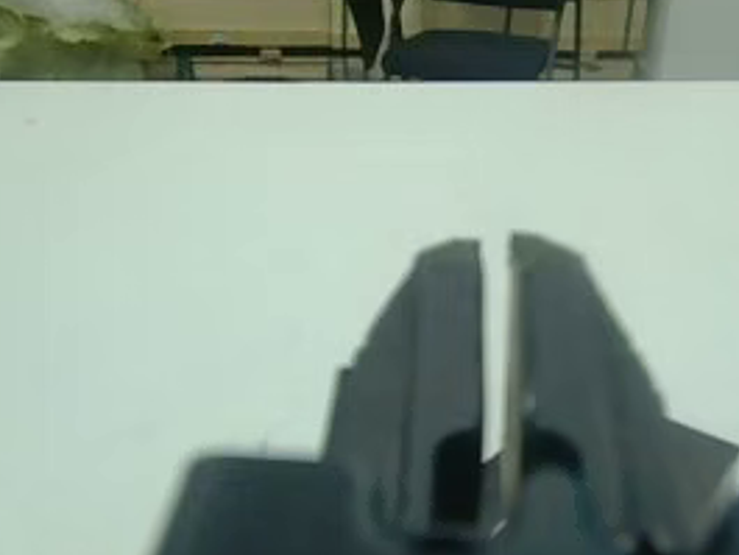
**How much distance separates the camera from the surface at (564, 1)?
[A] 1.23 meters
[B] 4.25 meters
[C] 0.66 meters
[D] 2.29 meters**
[D]

**How much distance separates the camera from the surface at (375, 96)?
[A] 0.64 meters
[B] 1.09 meters**
[A]

**How much distance separates the camera from the surface at (12, 285)?
[A] 0.24 meters
[B] 0.37 meters
[C] 0.15 meters
[D] 0.10 meters**
[B]

